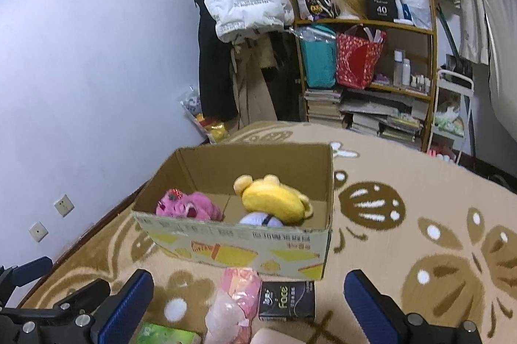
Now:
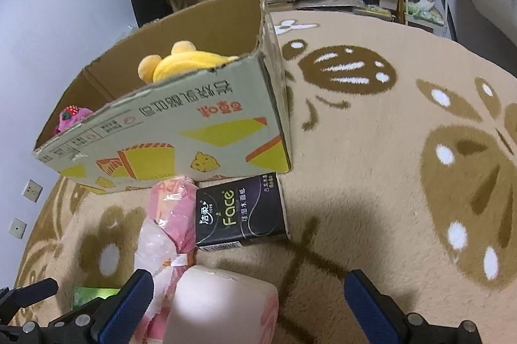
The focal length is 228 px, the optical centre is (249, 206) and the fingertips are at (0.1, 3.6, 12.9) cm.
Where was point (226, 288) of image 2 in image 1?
[282, 341]
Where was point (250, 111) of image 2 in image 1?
[313, 250]
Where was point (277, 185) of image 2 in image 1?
[314, 289]
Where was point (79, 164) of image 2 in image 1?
[174, 236]
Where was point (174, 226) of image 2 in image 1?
[244, 300]
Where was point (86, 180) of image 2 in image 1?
[168, 245]
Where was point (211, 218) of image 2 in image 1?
[271, 301]
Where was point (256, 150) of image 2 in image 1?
[306, 267]
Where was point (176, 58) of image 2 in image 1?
[267, 189]
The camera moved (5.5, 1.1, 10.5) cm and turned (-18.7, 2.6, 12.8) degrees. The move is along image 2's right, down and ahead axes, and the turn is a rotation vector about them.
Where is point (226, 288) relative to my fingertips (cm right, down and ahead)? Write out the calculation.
Match in image 1: (282, 341)
Lens distortion: too large to triangulate
Depth ~ 10.9 cm
Right of the camera ~ -1.2 cm
Down from the camera ~ 4.2 cm
Offset = (right, down, depth) - fingertips = (-1.2, 4.2, 10.9) - (0.1, 3.6, 12.9) = (-1.3, 0.6, -2.0) cm
Between the fingers? yes
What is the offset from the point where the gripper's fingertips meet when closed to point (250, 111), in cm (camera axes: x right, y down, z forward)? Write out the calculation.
Match in image 1: (313, 250)
Lens distortion: too large to triangulate
Depth ~ 11.8 cm
Right of the camera ~ 0.1 cm
Down from the camera ~ -5.2 cm
Offset = (right, down, depth) - fingertips = (0.1, -5.2, 11.8) - (0.1, 3.6, 12.9) = (0.0, -8.8, -1.1) cm
Between the fingers? no
